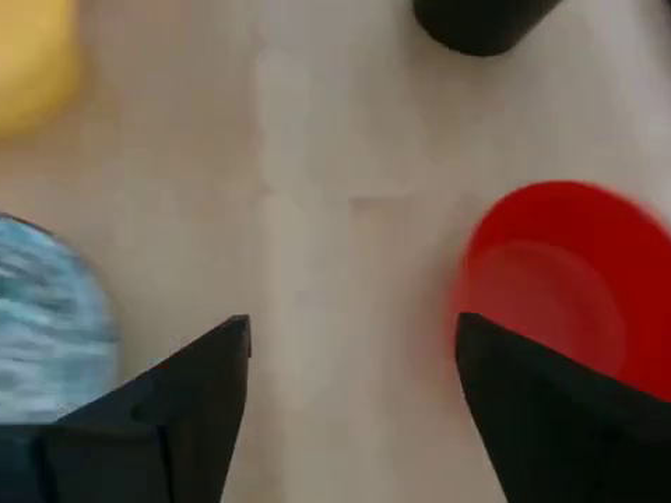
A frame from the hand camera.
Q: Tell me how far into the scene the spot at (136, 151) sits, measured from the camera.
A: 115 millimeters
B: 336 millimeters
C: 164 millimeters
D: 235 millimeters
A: D: 235 millimeters
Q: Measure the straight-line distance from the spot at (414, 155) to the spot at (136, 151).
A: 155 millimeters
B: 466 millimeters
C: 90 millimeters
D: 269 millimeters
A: A: 155 millimeters
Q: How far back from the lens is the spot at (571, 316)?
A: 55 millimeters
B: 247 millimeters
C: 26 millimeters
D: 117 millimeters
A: B: 247 millimeters
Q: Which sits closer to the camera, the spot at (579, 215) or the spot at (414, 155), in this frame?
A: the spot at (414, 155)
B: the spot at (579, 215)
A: B: the spot at (579, 215)
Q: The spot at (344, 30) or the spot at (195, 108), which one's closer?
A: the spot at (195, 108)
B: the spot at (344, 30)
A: A: the spot at (195, 108)
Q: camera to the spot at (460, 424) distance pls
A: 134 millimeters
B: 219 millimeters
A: B: 219 millimeters
